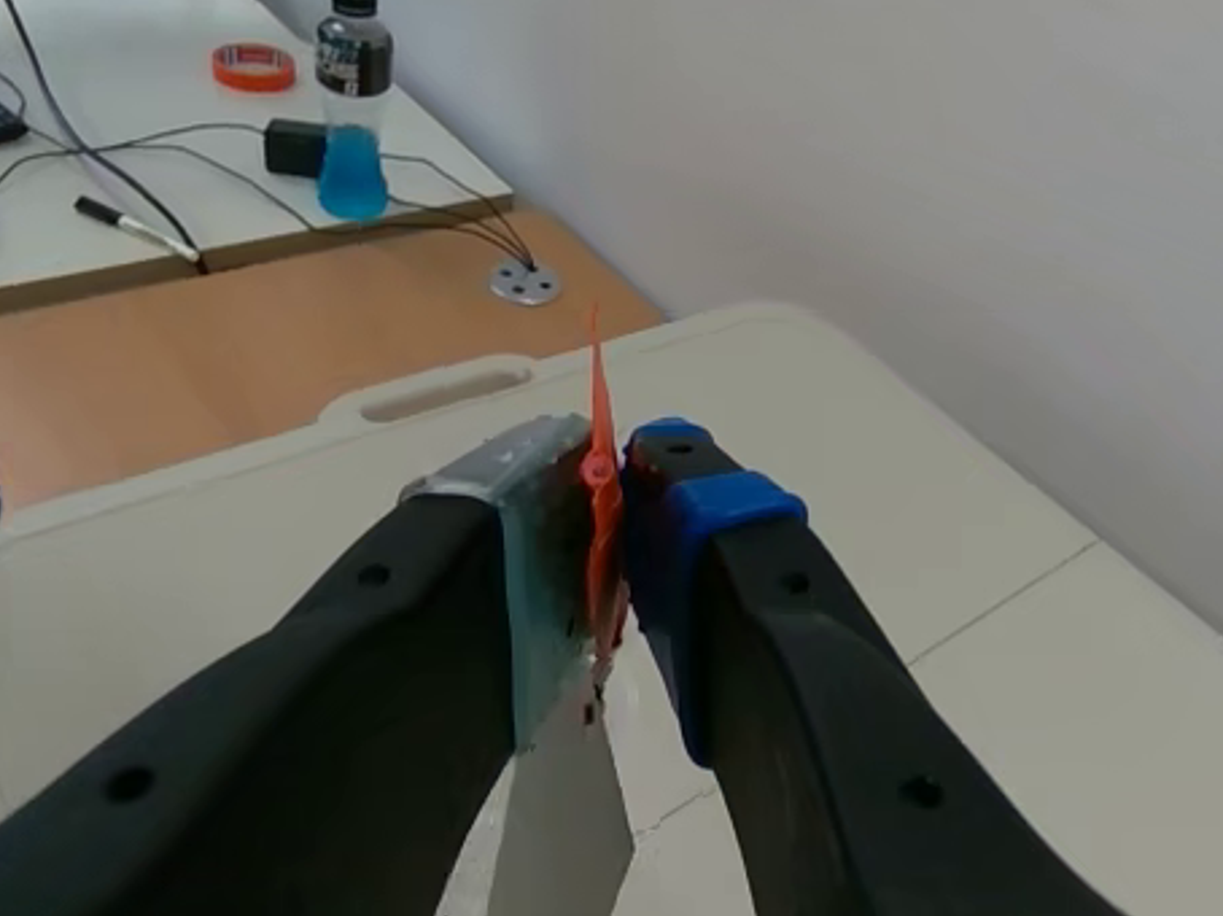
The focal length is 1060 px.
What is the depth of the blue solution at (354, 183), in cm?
104.8
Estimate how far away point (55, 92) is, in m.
1.127
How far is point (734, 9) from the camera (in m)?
0.887
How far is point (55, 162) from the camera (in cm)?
102.8
